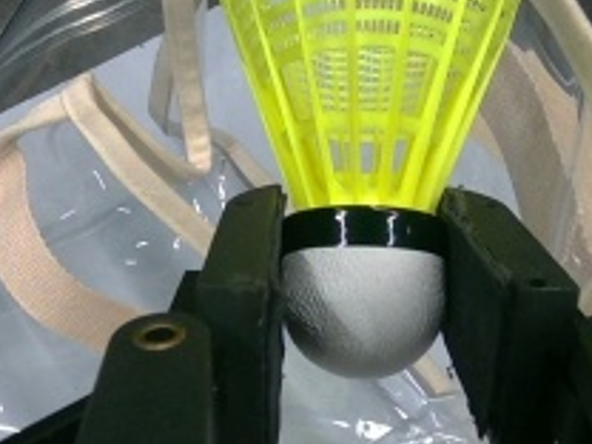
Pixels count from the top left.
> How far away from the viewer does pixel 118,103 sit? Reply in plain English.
In camera coordinates, pixel 118,103 has a depth of 0.216 m.
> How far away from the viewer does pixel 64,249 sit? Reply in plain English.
In camera coordinates, pixel 64,249 has a depth of 0.311 m.
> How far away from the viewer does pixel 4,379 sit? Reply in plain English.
In camera coordinates, pixel 4,379 has a depth of 0.282 m.
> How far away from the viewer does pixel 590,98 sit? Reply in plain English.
In camera coordinates, pixel 590,98 has a depth of 0.129 m.
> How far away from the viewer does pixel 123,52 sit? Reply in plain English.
In camera coordinates, pixel 123,52 has a depth of 0.233 m.
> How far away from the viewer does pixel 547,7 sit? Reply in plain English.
In camera coordinates, pixel 547,7 has a depth of 0.141 m.
